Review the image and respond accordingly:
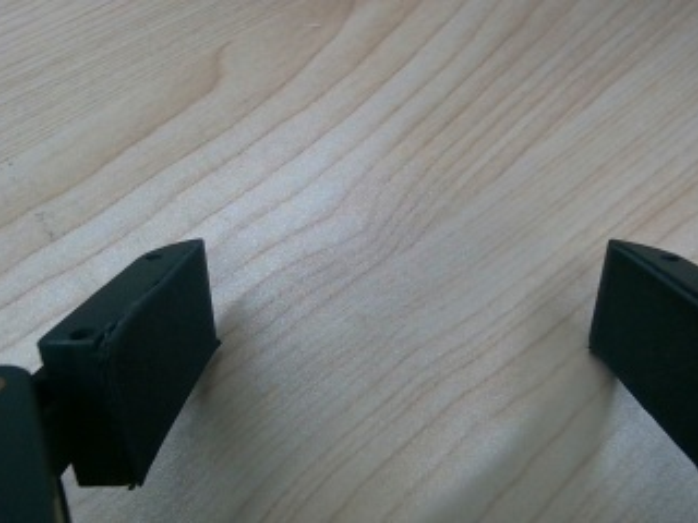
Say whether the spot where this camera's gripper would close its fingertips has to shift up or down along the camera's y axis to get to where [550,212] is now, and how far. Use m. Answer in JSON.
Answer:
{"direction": "up", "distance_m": 0.020}

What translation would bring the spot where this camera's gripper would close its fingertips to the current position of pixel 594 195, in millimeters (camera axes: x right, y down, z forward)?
(48, -24, 3)

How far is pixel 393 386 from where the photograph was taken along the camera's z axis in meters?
0.098

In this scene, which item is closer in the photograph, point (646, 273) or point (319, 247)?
point (646, 273)

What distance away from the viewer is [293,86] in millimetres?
135

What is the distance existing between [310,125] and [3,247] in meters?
0.081

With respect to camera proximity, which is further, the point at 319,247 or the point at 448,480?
the point at 319,247

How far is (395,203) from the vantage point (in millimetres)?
117

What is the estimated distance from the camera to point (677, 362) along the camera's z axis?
6.7cm

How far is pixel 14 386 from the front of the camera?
6.2cm

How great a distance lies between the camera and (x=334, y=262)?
111 millimetres

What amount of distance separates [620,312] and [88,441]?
0.280 ft

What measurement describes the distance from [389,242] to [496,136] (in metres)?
0.044

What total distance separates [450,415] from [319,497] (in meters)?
0.030

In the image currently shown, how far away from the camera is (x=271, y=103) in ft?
0.434

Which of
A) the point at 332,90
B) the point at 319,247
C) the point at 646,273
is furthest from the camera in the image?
the point at 332,90

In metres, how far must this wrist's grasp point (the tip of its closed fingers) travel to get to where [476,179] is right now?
0.035

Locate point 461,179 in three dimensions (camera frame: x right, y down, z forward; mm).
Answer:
(29, -21, 120)

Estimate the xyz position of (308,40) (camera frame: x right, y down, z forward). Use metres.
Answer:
(-0.012, -0.067, 0.143)

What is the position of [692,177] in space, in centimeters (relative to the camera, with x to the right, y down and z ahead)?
(8.8, -2.2, 11.8)

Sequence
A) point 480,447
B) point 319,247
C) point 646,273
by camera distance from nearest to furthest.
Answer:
point 646,273
point 480,447
point 319,247

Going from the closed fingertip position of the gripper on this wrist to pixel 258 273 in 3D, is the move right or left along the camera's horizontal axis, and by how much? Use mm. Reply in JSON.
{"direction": "left", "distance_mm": 34}

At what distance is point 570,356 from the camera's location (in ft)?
0.326

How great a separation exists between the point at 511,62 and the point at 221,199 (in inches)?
3.63

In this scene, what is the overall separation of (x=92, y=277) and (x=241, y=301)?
36 mm

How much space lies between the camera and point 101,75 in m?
0.139

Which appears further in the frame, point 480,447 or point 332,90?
point 332,90
